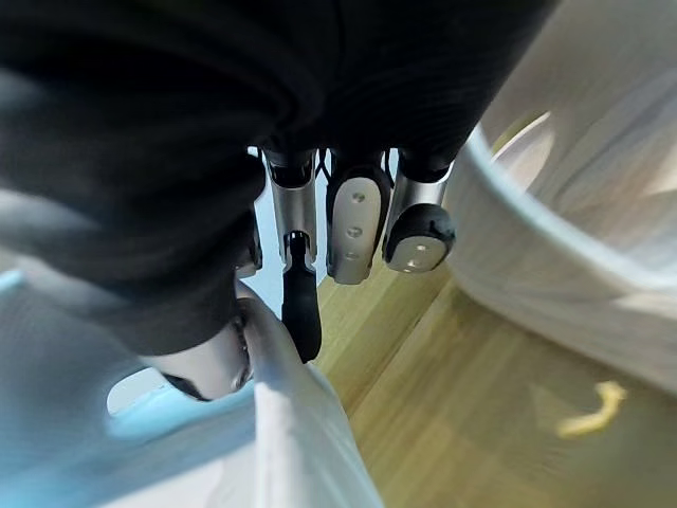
Q1. What is the distance between the camera and the surface at 60,24 (cm)? Round it.
A1. 3

Q2. What is the distance between the camera and the surface at 259,257 (cm)? Round it.
A2. 10

Q3. What is the distance between the camera and the surface at 599,482 (cm)? Round it.
A3. 13

Q4. What is the distance between the camera and the surface at 313,322 (cm)? Round it.
A4. 11

Q5. What is the distance between the camera and the surface at 394,96 (cm)? Round it.
A5. 6

Q6. What is the distance between the camera and the surface at 416,227 (cm)? Round it.
A6. 10

